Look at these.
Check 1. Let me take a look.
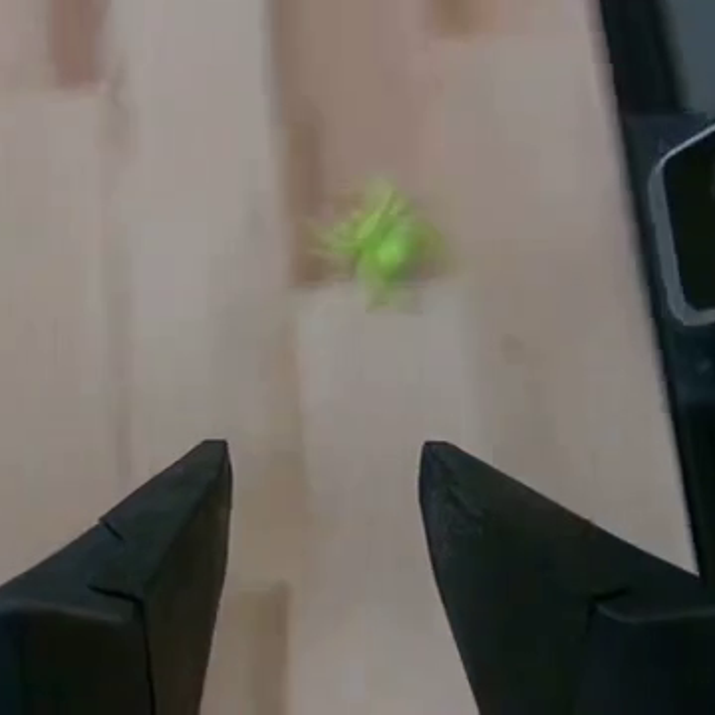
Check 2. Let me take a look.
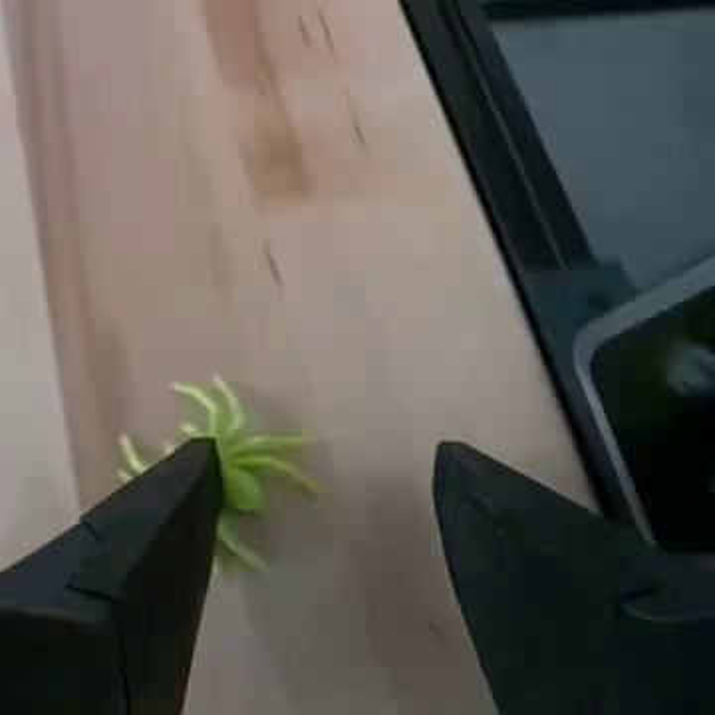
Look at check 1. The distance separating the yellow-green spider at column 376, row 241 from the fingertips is 8 centimetres.
